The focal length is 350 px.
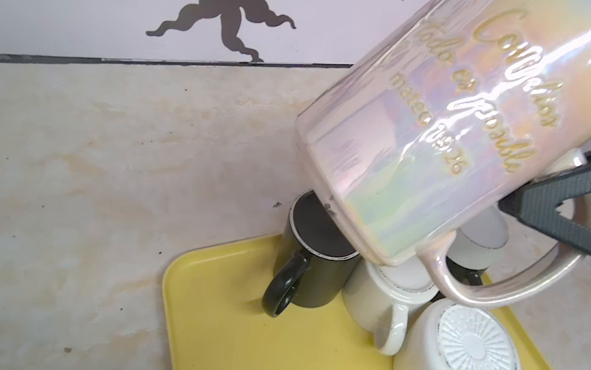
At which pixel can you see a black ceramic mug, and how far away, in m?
[316,260], 0.299 m

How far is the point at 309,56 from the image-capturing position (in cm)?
71.6

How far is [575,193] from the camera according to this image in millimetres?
134

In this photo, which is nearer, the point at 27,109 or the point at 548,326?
the point at 548,326

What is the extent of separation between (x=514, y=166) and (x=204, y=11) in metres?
0.59

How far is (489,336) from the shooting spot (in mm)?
285

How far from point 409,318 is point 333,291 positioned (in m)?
0.08

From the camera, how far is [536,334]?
0.40 m

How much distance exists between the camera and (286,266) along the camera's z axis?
30.1 cm

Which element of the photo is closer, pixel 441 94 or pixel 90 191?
pixel 441 94

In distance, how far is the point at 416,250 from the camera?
0.14 m

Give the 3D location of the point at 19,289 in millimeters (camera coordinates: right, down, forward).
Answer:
(-251, 91, 334)

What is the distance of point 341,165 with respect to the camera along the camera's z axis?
129 millimetres

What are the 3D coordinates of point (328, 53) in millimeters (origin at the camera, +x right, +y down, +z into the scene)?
(72, -250, 729)

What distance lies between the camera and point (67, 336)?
1.031 feet

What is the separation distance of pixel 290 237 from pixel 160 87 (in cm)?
35.9

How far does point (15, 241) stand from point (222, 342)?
0.23m

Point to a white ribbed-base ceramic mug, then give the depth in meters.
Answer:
(465,361), 0.266 meters

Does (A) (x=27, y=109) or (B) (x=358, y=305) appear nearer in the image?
(B) (x=358, y=305)
